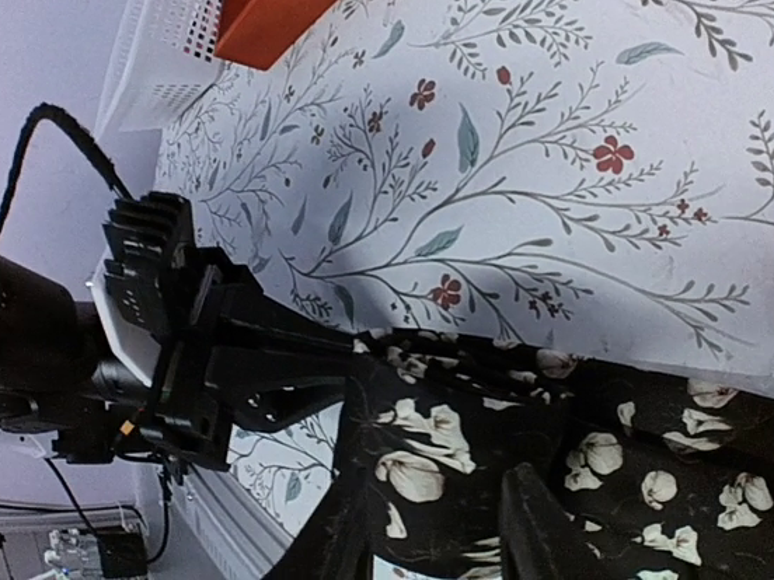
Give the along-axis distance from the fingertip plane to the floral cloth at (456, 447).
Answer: 0.025 m
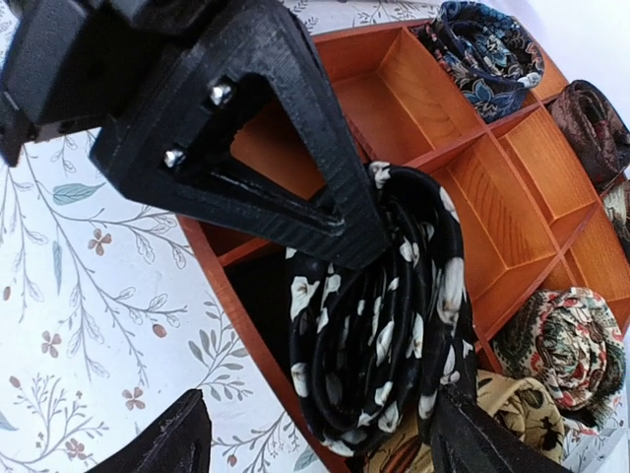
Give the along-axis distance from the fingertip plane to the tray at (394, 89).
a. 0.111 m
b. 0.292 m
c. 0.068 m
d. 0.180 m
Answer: d. 0.180 m
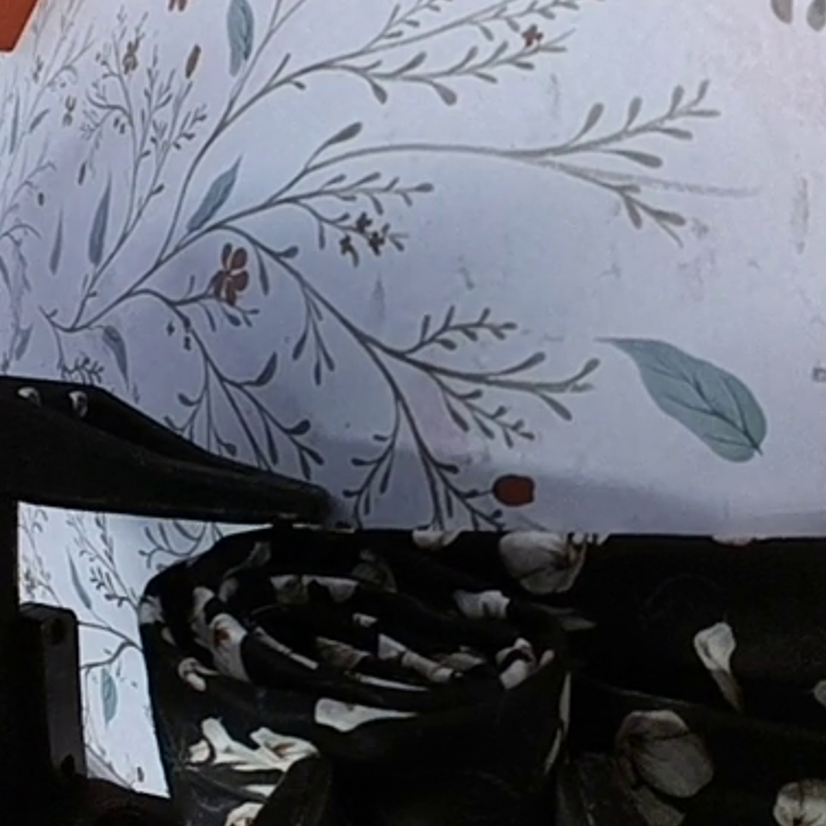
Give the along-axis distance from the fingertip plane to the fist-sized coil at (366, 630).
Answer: 0.019 m
